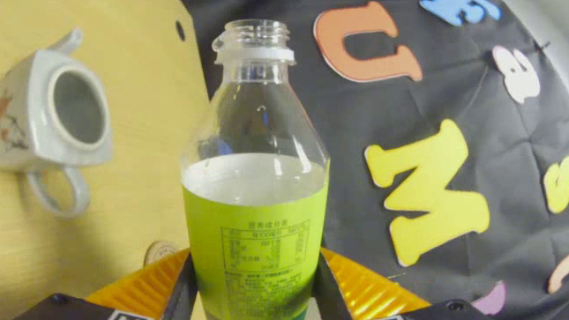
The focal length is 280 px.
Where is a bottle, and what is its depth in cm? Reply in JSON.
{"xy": [253, 157], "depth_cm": 9.8}
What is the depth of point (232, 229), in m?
0.095
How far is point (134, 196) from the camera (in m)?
0.273
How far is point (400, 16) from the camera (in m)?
0.848
